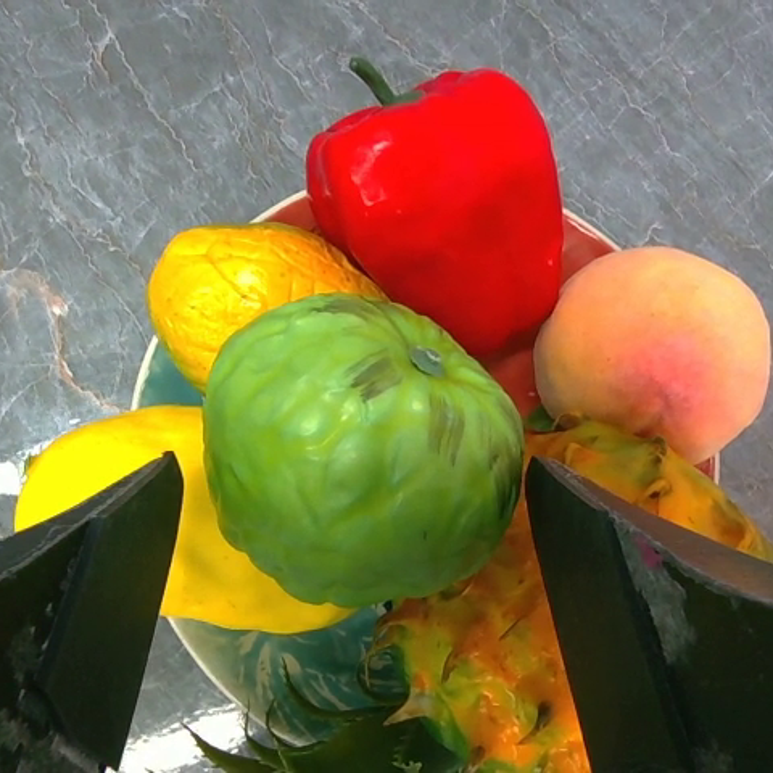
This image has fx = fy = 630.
Should the hand be moved left or right to match up with the plate seen at 276,669?
I'd say left.
In 3D, how far are the fingertips from the red pepper seen at 445,202 (m)?
About 0.083 m.
